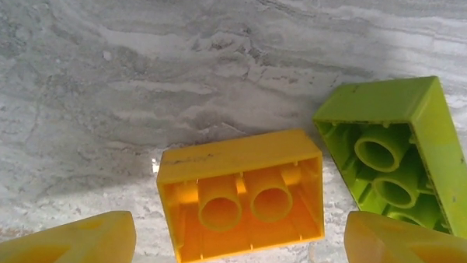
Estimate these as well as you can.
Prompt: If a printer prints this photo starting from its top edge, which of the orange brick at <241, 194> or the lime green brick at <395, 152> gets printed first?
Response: the lime green brick

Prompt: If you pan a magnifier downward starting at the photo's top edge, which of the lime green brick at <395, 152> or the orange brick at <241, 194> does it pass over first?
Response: the lime green brick

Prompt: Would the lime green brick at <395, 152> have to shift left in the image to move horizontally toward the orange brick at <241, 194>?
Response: yes

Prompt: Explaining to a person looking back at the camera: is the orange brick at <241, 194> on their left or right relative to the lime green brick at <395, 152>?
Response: right

